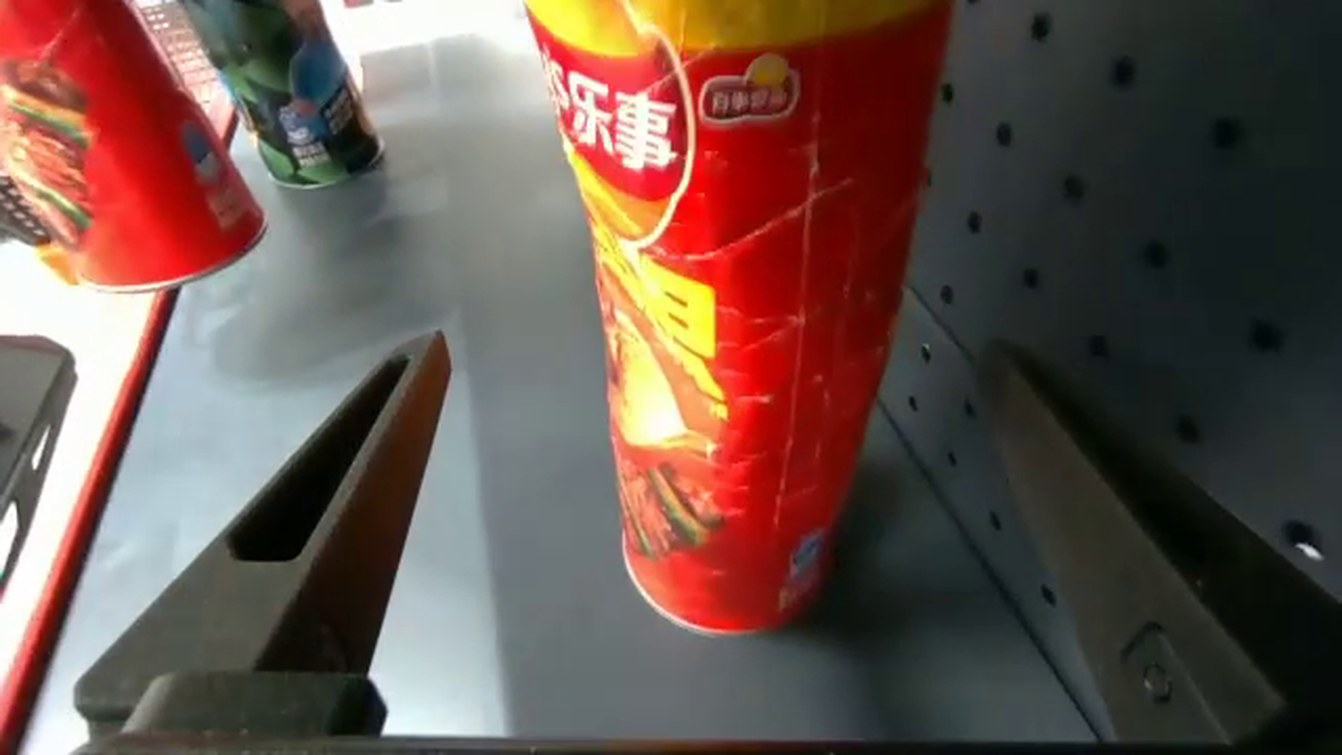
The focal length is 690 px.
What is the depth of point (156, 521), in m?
0.250
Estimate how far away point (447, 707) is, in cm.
21.0
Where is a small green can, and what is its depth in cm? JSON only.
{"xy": [305, 95], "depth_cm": 36.0}
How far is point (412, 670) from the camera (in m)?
0.217
